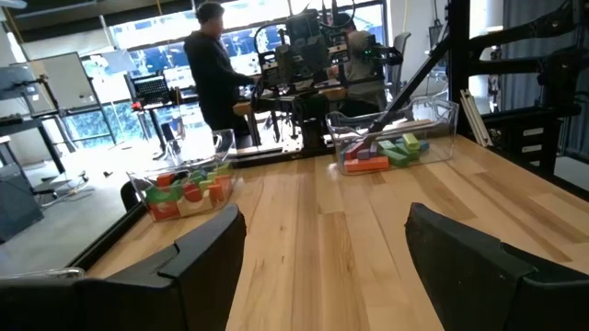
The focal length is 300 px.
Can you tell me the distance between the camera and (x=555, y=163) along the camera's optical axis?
2.487 feet

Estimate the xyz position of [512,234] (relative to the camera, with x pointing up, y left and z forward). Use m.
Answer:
(-0.081, -0.262, 0.360)

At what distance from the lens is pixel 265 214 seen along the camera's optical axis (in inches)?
20.66

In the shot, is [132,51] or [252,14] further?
[132,51]

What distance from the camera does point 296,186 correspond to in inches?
24.07

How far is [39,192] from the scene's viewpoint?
3.388m

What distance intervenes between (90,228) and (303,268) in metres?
2.888

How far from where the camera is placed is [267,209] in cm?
54.3

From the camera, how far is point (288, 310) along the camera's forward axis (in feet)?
1.035

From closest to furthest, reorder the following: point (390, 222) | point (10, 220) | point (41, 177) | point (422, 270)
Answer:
point (422, 270) → point (390, 222) → point (10, 220) → point (41, 177)

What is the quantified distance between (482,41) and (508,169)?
12.93 inches

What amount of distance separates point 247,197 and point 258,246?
0.186m

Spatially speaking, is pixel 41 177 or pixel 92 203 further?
pixel 41 177

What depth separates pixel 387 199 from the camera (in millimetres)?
496

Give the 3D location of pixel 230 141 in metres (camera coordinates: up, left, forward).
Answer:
(0.067, 0.162, 0.725)

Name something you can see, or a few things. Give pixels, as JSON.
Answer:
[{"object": "person", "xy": [212, 70]}]

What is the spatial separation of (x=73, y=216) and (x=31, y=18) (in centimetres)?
268.8

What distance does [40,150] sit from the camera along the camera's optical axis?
3.709 m
